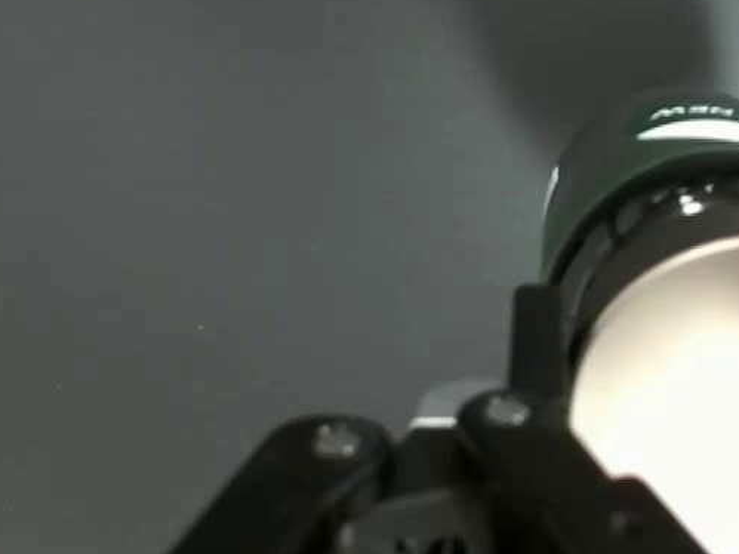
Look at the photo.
Is the surface at 621,5 nearer the camera than the table at 193,139, or is it the reverse?
The closer one is the surface at 621,5.

Is it the surface at 397,59 or the surface at 51,329 that's farther from the camera?
The surface at 51,329 is the more distant one.

distance the surface at 634,88 and the table at 193,139
Estimated: 5.4 in.

Depth of the surface at 328,495 from the viewer?
That's 4.3 in.

Would you say the surface at 634,88 or the surface at 356,336 is farther from the camera?
Probably the surface at 356,336.

